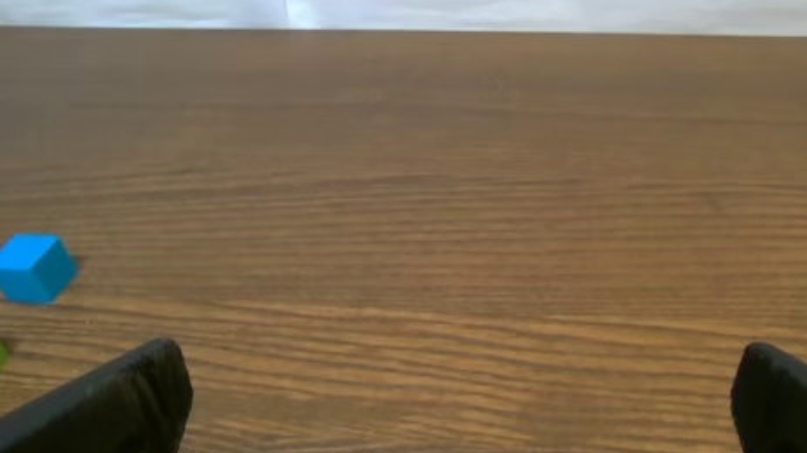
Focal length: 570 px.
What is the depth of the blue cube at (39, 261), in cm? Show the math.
Actual size ~ 3.9 cm
Edges: (5, 296), (59, 242)
Size in pixels = sqrt((59 - 5)**2 + (296 - 242)**2) = 76 px
Depth = focal length * actual size / size in pixels = 570 * 3.9 / 76 = 29.2 cm
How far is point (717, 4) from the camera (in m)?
0.564
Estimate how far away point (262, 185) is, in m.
0.396
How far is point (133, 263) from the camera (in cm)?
33.5
